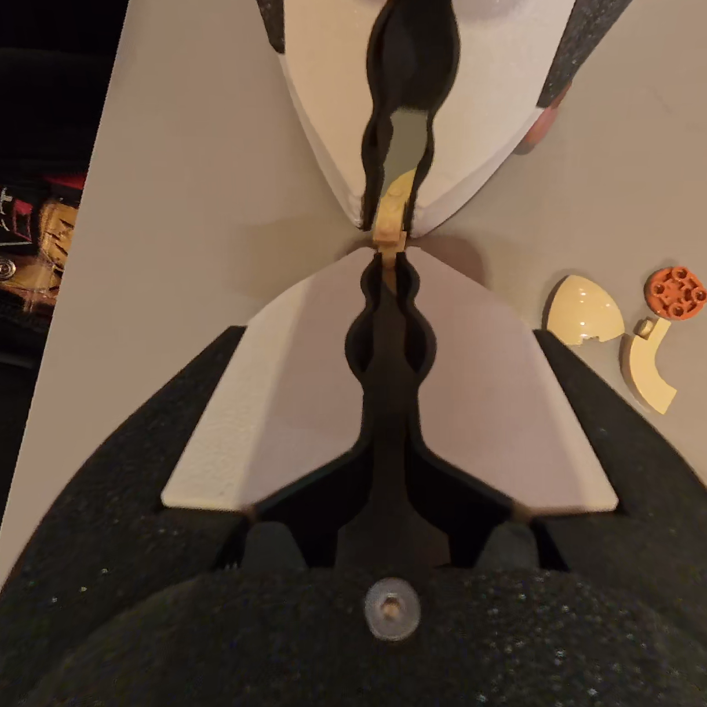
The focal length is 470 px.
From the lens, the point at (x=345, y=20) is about 3.8 inches away.
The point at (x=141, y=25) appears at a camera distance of 7.0 inches.
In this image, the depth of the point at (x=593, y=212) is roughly 5.4 inches.
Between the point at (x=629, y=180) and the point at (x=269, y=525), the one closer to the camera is the point at (x=269, y=525).
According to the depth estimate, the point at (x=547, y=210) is 5.6 inches from the camera.
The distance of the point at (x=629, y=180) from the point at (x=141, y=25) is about 7.7 inches.
